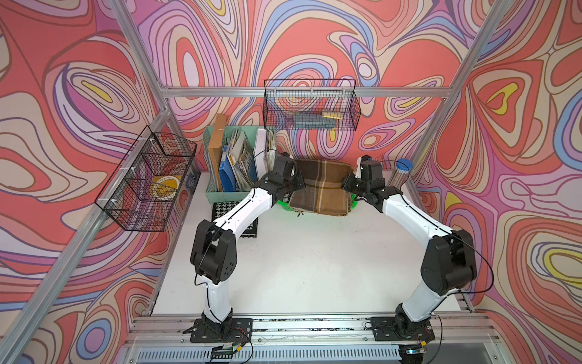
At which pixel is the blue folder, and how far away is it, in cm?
(228, 182), 98.0 cm
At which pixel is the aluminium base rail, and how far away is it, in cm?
(316, 338), 74.0 cm
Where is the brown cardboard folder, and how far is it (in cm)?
(215, 149), 84.7 cm
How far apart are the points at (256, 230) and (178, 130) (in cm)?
59.0
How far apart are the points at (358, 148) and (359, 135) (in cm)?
7.8
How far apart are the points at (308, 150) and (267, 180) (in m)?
0.550
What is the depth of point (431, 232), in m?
0.498
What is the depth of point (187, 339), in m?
0.732
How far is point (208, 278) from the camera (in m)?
0.533
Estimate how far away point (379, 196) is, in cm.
63.9
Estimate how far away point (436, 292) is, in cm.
49.3
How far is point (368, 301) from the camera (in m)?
0.813
